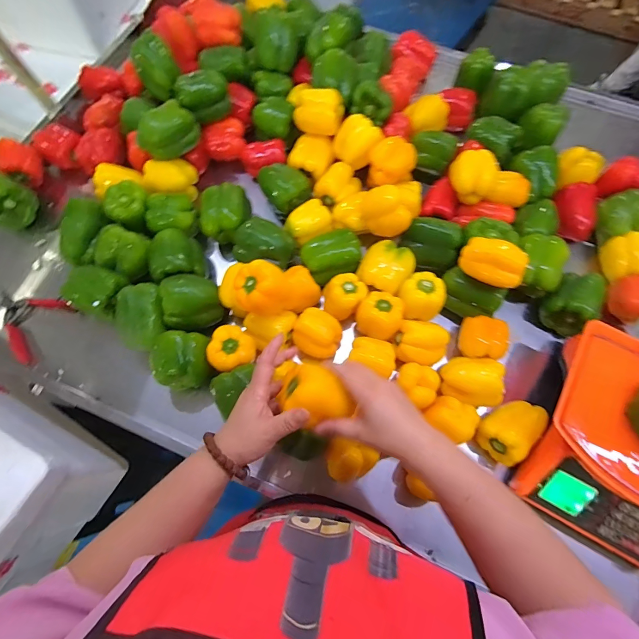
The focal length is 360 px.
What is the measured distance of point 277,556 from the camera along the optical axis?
0.257 m

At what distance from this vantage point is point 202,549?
0.266m

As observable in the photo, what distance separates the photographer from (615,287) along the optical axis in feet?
2.153

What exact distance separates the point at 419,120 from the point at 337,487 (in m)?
0.827

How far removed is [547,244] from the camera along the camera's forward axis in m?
0.629

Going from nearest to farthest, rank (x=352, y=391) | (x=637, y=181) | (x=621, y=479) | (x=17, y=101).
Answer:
(x=352, y=391) → (x=621, y=479) → (x=637, y=181) → (x=17, y=101)

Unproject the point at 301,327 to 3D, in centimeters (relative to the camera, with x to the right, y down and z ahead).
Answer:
(-3.0, 1.5, 60.9)

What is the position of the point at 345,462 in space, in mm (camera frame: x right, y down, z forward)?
(39, 211, 518)

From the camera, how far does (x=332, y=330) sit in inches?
23.72

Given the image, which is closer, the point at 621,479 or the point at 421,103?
the point at 621,479

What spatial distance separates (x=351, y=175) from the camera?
728 mm

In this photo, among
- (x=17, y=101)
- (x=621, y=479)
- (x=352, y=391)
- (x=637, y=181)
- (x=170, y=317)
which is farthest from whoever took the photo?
(x=17, y=101)

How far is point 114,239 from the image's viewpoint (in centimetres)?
64.9

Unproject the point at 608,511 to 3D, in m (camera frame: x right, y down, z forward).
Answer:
(0.427, 0.284, 0.514)

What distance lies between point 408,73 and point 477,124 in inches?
8.21

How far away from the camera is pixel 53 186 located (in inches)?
32.10

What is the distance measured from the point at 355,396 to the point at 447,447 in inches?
4.20

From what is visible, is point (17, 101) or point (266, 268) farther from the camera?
point (17, 101)

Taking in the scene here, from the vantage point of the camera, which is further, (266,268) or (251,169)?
(251,169)

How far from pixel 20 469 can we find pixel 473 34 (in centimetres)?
293.4

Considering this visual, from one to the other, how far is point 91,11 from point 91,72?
368mm

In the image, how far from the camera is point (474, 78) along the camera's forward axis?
81.6cm

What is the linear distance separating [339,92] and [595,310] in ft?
2.038
